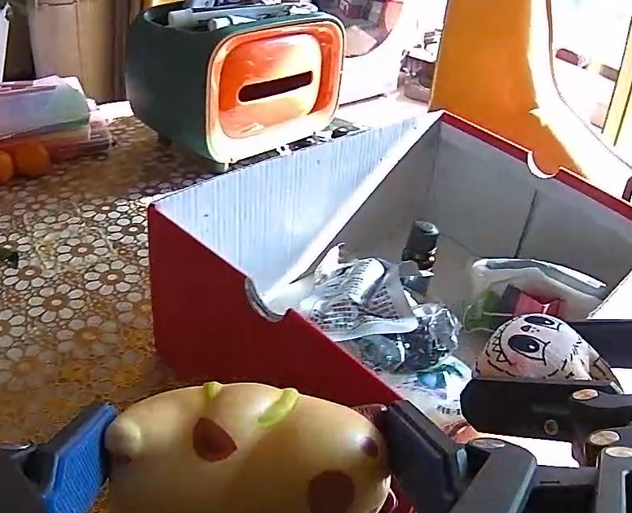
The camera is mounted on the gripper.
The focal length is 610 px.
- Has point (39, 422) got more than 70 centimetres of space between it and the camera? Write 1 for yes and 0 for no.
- 0
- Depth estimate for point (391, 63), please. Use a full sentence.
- The distance between the lens and point (391, 63) is 234.7 centimetres.
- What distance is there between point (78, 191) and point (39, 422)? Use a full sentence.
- The vector from point (78, 191) to point (39, 422) has a length of 28.0 centimetres.
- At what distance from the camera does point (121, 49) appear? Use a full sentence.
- The distance from the camera to point (121, 49) comes out to 171.4 centimetres.
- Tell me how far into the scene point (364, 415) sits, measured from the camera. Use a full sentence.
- The camera is separated from point (364, 415) by 14.0 centimetres.
